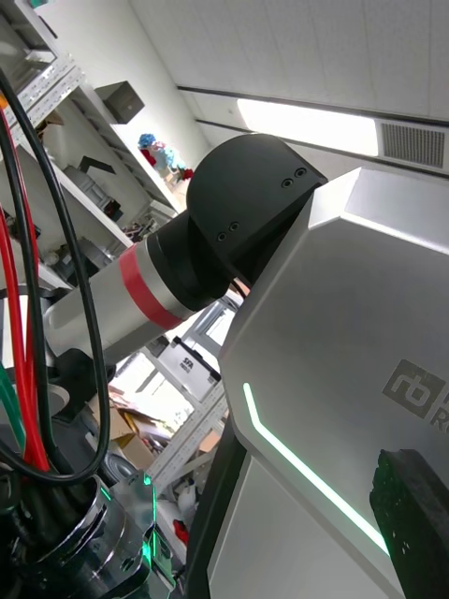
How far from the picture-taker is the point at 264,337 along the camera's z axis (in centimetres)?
18.4

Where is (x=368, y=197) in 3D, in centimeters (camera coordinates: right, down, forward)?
(7.3, -5.0, 18.3)

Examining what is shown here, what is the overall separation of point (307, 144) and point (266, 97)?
1.418 ft

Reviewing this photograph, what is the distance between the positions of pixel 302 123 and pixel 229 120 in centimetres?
79.5

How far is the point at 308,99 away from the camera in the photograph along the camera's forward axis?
229.5cm

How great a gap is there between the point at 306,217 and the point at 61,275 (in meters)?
3.003

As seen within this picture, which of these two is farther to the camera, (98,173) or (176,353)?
(176,353)

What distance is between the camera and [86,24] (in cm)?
248.0

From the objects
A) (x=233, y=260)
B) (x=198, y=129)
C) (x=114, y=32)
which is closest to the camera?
(x=233, y=260)

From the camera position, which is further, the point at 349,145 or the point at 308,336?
the point at 349,145

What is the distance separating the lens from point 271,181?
10.58 inches

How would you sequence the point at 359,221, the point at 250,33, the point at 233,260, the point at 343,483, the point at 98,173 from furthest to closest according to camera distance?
the point at 98,173 → the point at 250,33 → the point at 233,260 → the point at 359,221 → the point at 343,483

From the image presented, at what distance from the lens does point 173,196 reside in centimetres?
310.3

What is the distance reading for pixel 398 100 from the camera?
188.0 centimetres

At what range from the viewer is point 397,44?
5.395 feet

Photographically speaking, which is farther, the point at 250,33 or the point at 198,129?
the point at 198,129

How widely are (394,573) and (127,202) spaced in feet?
11.220

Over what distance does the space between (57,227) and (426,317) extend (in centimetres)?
328.5

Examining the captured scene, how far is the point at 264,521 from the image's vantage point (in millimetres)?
171

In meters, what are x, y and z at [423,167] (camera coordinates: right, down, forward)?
(1.161, -0.755, 2.092)

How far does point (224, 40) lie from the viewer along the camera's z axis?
2.345 m

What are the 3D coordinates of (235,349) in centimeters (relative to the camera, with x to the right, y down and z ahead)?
(0.7, 2.7, 19.4)

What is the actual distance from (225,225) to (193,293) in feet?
0.279
